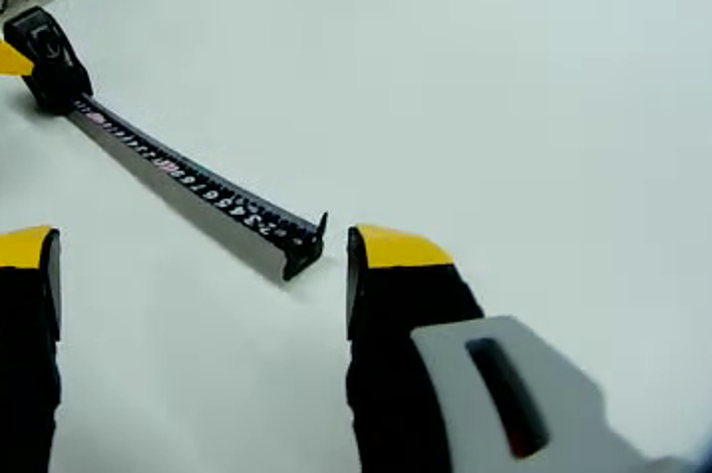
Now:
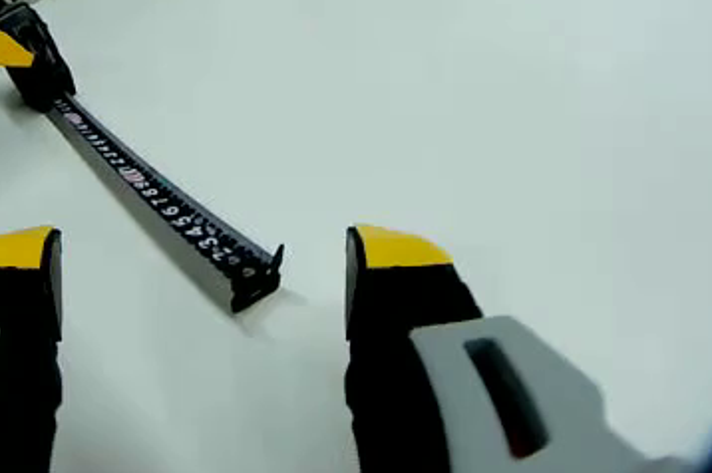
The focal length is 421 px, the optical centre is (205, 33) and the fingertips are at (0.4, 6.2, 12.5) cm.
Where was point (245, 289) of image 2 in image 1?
[295, 256]
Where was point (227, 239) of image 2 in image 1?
[271, 215]
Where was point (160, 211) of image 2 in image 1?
[200, 195]
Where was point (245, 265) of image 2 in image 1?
[292, 236]
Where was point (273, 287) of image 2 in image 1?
[316, 255]
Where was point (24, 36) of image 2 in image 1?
[42, 39]
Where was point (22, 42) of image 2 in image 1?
[36, 47]
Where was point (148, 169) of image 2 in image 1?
[181, 159]
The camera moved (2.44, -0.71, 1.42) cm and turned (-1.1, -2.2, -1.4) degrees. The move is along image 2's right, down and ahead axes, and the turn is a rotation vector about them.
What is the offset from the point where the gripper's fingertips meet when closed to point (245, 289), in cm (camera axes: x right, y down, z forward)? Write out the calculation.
Same point in image 1: (295, 256)
Lens distortion: too large to triangulate
Estimated depth ≈ 13.6 cm
Right of the camera ≈ 1.5 cm
Down from the camera ≈ 9.6 cm
Offset = (right, down, depth) - fingertips = (1.5, 9.6, 13.6) - (0.4, 6.2, 12.5) = (1.1, 3.4, 1.1) cm
Would the fingertips close on that exact spot? no
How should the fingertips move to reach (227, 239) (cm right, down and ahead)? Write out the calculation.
Same point in image 1: (271, 215)
Lens distortion: noticeable, but triangulation still works here
With the camera's turn undone = (271, 215) rotated by (1.1, 2.2, 1.4) degrees = (283, 208)
Disparity in x = 283 - 227 = 56 px
Pixels from centre = 283 - 205 = 78 px
Depth = (focal length · move right - pixels from centre · move ahead) / disparity = (421 · 2.44 - 78 · 1.42) / 56 = (1027.24 - 110.76) / 56 = 916.48 / 56 = 16.4 cm
Right of the camera ≈ 0.9 cm
Down from the camera ≈ 8.8 cm
Offset = (right, down, depth) - fingertips = (0.9, 8.8, 16.4) - (0.4, 6.2, 12.5) = (0.5, 2.6, 3.9) cm
Would the fingertips close on that exact spot? no
